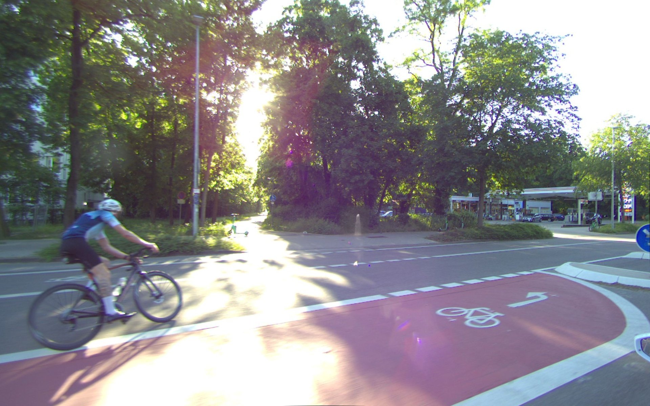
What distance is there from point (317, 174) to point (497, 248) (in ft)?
103

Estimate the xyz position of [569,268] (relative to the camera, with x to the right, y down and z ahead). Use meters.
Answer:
(5.62, 1.40, 7.73)

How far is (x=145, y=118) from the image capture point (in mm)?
27292

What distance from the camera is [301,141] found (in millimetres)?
29508

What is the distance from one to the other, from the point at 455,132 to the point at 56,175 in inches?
1582

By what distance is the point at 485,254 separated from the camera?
11.1 meters

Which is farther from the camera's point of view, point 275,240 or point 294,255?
point 275,240

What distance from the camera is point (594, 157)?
30847 mm

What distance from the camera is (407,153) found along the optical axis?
2561 cm

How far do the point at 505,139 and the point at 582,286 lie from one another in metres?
11.9

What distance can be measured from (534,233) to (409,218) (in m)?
8.47

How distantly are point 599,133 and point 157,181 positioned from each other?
3865 centimetres

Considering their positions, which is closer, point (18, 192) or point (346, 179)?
point (346, 179)

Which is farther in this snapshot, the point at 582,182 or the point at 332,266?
the point at 582,182

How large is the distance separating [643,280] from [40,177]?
39278 millimetres

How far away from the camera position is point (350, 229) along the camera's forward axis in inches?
835

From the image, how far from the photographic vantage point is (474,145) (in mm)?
16928

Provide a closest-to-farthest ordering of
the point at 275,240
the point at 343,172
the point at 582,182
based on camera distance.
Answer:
the point at 275,240 → the point at 343,172 → the point at 582,182

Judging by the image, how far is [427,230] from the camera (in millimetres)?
22457

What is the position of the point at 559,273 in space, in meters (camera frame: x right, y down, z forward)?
(5.32, 1.50, 7.65)

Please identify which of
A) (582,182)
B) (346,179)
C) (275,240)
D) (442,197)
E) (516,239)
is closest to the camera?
(275,240)

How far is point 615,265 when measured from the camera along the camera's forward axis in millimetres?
7894

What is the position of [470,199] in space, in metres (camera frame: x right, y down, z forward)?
(26.73, -1.13, 62.38)
